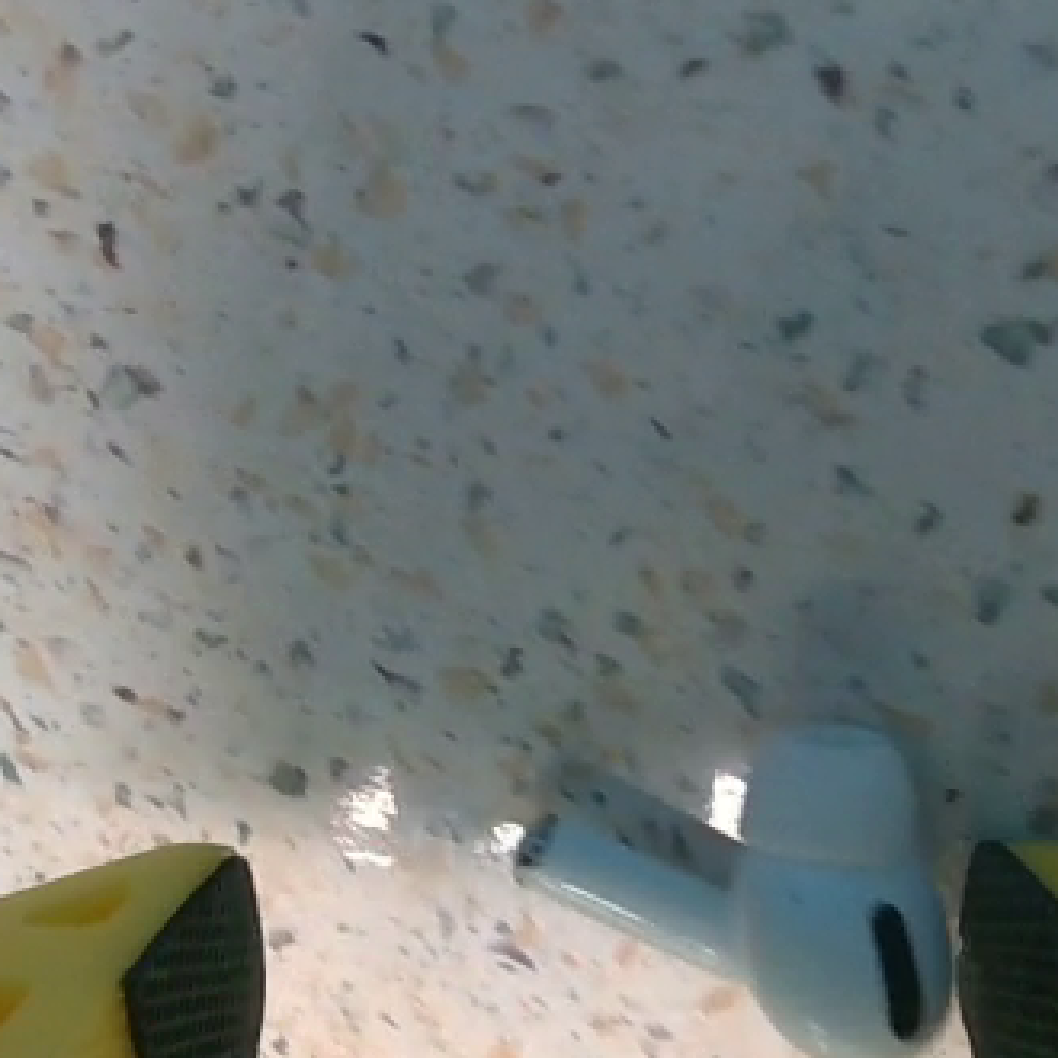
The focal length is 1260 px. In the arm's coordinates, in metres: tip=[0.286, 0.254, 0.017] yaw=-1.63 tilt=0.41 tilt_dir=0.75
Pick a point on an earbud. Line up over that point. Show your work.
Earbud: at (819, 908)
Where the gripper would land: (628, 875)
Gap right in the picture ≈ 0.016 m
Gap up in the picture ≈ 0.005 m (measured parallel to the ground, though from here the point appears below the landing spot)
Picture right, in the arm's axes = (cos(yaw), sin(yaw)) = (cos(-1.63), sin(-1.63)) = (-0.059, -0.998)
Picture up, in the arm's axes = (-sin(yaw), cos(yaw)) = (0.998, -0.059)
Move = gap right × picture right + gap up × picture up = 0.016 × (-0.059, -0.998) + 0.005 × (0.998, -0.059) = (0.004, -0.016) m
New position = tip + move = (0.286, 0.254) + (0.004, -0.016) = (0.290, 0.238) m
Distance to move = √(0.004² + (-0.016)²) = 0.016 m
Already lined up (within 0.02 m)? 0.016 < 0.02, so yes
